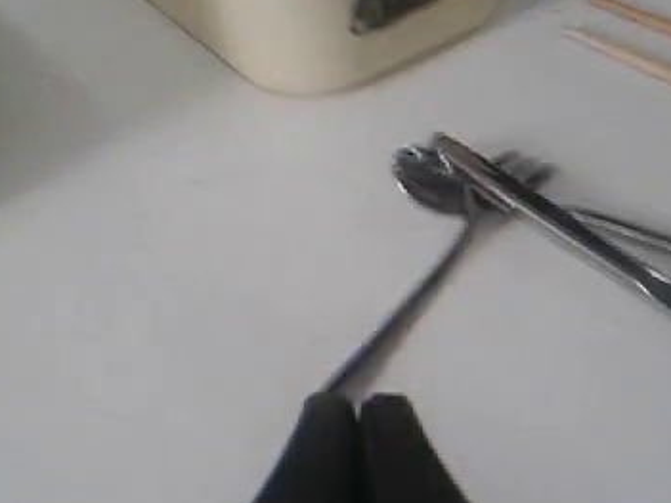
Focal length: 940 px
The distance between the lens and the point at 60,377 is 341 millimetres.
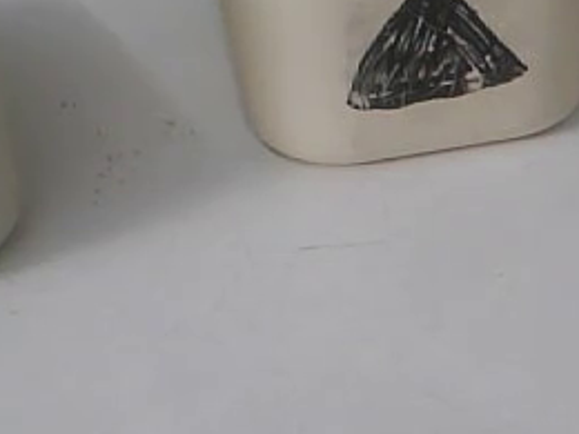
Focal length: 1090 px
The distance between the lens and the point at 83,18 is 629 millimetres.
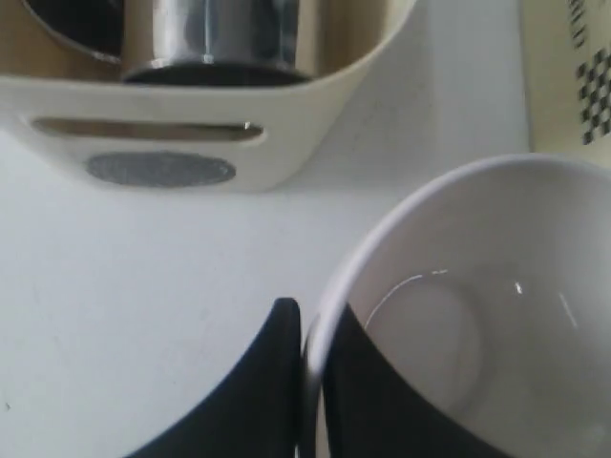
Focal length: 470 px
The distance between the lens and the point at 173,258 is 272 millimetres.
